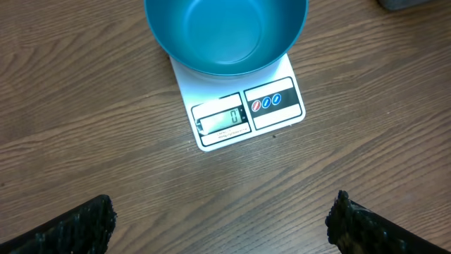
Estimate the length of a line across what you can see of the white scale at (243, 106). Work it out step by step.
True size ≈ 15.1 cm
Edges: (185, 106), (294, 73)
Size in the image = √((294 − 185)² + (106 − 73)²) = 114 px
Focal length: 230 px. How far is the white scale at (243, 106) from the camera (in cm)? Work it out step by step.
Distance from the camera = focal length × true size / size in the image = 230 × 15.1 / 114 = 30.5 cm
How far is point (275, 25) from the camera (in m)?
0.282
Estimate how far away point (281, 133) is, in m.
0.320
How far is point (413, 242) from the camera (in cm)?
6.0
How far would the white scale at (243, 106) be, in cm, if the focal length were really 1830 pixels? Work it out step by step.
Distance from the camera = focal length × true size / size in the image = 1830 × 15.1 / 114 = 242.4 cm
